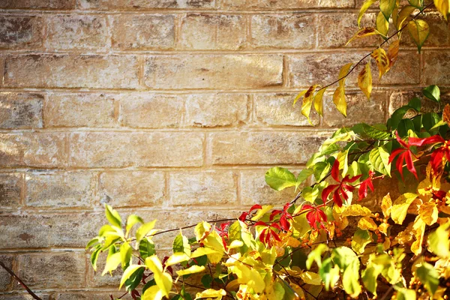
Out of the ivy leaf @ x=365, y=80 and the beige brick @ x=214, y=72, which has the greater longest dimension? I think the beige brick.
Quick check: width of the ivy leaf @ x=365, y=80? Measure in centimetres. I'd estimate 2.4 centimeters.
What's the physical length of the yellow leaf @ x=308, y=102? Measure in centimetres. It measures roughly 6.5 centimeters.
